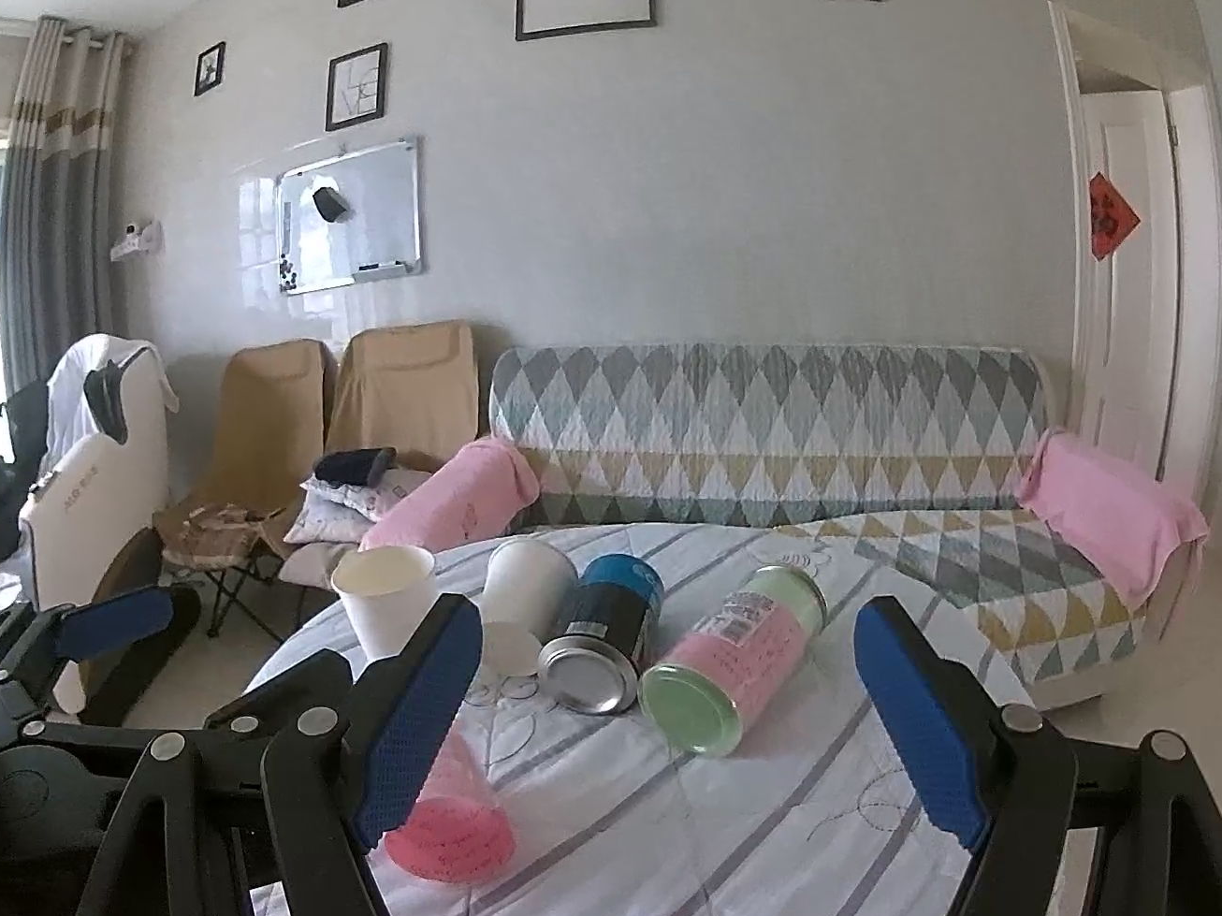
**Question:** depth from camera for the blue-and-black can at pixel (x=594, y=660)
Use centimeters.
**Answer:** 32.5cm

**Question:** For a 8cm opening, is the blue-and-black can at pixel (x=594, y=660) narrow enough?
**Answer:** Yes

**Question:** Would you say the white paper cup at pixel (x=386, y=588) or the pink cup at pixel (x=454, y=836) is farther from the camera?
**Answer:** The white paper cup

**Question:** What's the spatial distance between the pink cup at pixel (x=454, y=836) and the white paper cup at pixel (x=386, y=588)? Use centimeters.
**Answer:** 18.2cm

